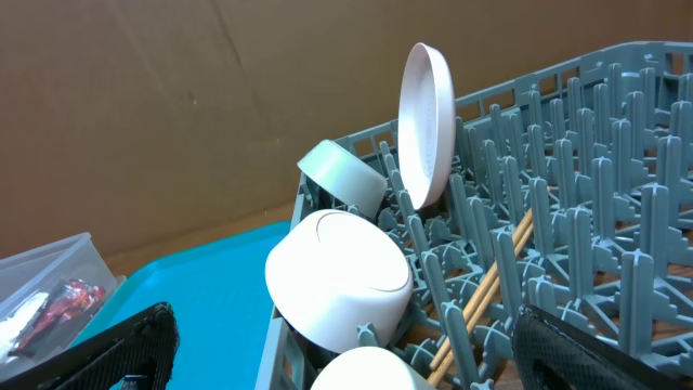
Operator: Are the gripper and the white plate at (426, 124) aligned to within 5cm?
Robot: no
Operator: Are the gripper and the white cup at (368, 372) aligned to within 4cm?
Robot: no
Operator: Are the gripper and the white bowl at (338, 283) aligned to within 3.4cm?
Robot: no
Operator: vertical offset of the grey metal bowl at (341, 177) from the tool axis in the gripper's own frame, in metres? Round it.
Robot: 0.08m down
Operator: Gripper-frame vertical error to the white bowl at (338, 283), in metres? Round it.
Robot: 0.08m down
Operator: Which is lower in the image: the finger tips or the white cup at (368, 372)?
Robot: the white cup at (368, 372)
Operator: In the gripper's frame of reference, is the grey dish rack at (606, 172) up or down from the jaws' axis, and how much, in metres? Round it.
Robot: 0.03m down
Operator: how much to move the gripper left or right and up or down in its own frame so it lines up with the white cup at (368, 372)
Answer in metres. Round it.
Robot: 0.01m right, 0.07m down
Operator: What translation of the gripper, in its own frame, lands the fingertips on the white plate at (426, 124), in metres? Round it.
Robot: 0.10m right, 0.03m down, 0.36m forward
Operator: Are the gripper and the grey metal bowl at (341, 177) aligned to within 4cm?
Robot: no
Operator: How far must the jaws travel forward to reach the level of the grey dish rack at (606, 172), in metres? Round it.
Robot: 0.20m
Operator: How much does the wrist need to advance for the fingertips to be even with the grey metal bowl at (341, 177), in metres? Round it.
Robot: 0.29m
